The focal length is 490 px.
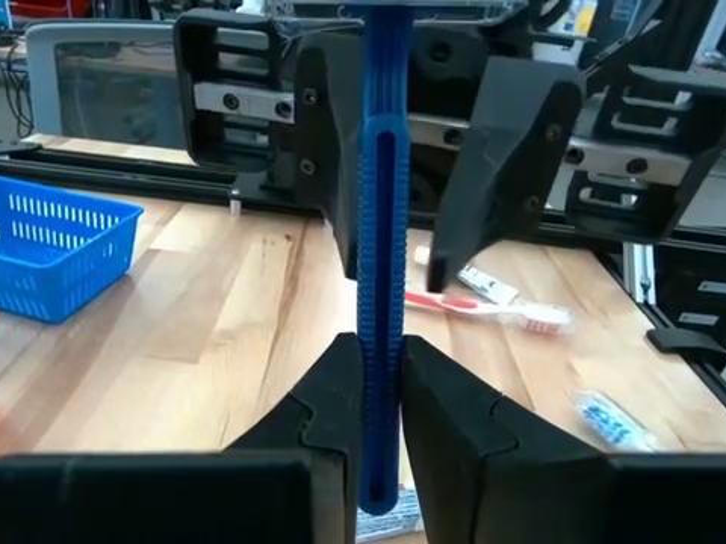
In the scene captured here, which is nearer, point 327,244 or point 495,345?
point 495,345

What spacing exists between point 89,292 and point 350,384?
1.150 feet

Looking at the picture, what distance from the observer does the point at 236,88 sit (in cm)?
17.5

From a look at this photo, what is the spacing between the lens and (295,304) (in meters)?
0.406

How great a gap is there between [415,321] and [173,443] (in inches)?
8.36

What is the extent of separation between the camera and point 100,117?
0.828m

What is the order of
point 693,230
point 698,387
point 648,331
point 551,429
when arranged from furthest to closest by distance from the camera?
point 693,230 → point 648,331 → point 698,387 → point 551,429

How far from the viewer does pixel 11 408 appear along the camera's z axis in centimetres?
27.1

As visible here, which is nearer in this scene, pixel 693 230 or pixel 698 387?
pixel 698 387

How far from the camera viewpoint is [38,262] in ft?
1.334

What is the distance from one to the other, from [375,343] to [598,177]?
12.6 centimetres

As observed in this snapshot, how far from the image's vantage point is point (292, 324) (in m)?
0.382

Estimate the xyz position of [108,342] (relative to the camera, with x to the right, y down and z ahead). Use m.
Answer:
(-0.179, 0.049, 0.332)

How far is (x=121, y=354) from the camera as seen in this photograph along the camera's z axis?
1.062 feet

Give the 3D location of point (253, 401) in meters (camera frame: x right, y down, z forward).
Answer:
(-0.070, 0.082, 0.306)

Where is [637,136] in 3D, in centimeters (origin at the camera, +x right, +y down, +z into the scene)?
(9.3, -4.6, 17.1)

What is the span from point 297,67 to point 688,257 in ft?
1.916

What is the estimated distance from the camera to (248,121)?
18.8cm

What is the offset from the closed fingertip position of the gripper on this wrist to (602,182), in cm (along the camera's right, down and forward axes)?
(8.3, -5.3, 7.3)

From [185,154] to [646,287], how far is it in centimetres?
59.8

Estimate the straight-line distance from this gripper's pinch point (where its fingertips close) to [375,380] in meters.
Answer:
0.009

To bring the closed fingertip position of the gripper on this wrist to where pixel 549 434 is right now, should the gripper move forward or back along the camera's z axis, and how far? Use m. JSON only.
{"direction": "back", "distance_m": 0.046}

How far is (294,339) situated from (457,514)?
30.4 centimetres

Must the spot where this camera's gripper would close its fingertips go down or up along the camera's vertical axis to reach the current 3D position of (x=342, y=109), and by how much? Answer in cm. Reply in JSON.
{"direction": "up", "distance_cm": 6.9}

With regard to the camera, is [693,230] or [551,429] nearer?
[551,429]

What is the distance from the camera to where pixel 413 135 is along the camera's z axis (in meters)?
0.174

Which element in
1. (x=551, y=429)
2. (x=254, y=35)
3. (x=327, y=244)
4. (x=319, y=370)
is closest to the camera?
(x=551, y=429)
